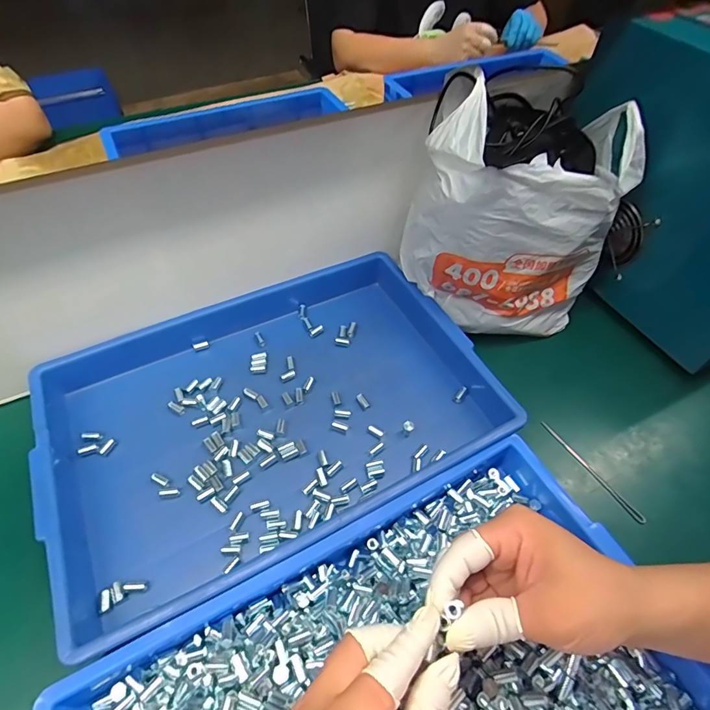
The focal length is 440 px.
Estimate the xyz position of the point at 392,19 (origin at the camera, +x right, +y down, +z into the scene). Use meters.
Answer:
(0.092, -0.816, 1.075)

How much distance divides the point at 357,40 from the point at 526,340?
2.777 ft

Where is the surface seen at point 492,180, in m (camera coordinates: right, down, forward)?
(0.122, -0.155, 0.392)

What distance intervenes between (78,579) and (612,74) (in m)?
0.74

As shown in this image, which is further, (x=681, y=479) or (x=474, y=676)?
(x=681, y=479)

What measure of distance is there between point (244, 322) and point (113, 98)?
1984mm

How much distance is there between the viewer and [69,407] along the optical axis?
0.47 m

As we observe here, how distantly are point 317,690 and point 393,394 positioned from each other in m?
0.29

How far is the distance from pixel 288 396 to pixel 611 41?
0.50 metres

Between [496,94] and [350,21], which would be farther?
[350,21]

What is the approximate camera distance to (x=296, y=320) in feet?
1.80

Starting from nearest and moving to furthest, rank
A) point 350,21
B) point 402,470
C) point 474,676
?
1. point 474,676
2. point 402,470
3. point 350,21

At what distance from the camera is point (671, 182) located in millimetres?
487

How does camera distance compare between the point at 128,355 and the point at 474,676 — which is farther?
the point at 128,355

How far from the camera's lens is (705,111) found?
0.41m

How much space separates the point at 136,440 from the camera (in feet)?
1.46

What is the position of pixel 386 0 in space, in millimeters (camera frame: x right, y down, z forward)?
(75, -843, 1051)

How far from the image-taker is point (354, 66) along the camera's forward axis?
1039 mm

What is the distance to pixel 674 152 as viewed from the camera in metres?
0.47

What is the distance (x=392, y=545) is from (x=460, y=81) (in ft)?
1.46

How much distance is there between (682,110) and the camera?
17.20 inches

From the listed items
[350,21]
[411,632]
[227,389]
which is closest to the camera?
[411,632]

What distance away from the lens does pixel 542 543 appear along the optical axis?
0.27 m
